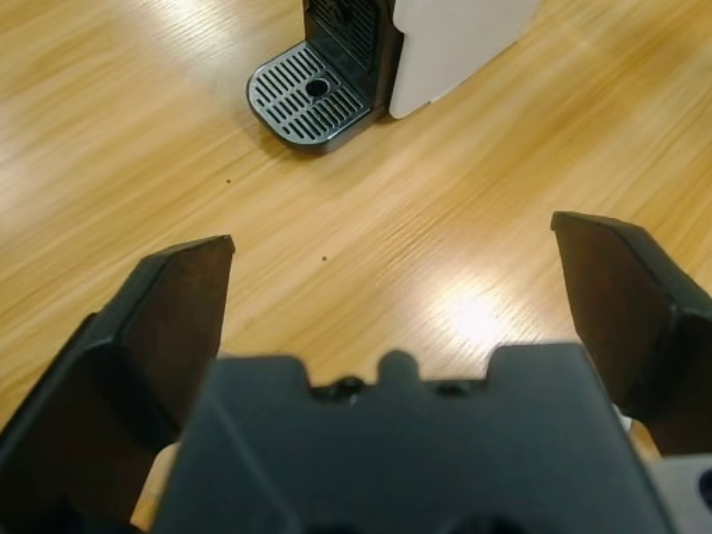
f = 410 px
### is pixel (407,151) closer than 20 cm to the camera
Nope.

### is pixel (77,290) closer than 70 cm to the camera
Yep.

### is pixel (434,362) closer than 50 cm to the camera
Yep.

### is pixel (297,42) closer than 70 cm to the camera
Yep.

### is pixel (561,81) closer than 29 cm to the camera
Nope.

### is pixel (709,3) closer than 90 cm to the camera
Yep.

